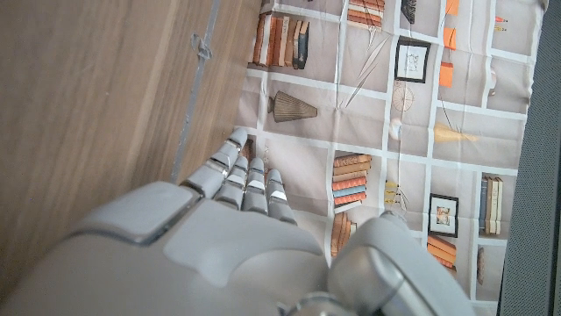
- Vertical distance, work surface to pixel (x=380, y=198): 17.3 inches
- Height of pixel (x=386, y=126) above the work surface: 16.4 inches
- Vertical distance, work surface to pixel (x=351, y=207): 14.1 inches
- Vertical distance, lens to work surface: 4.4 inches
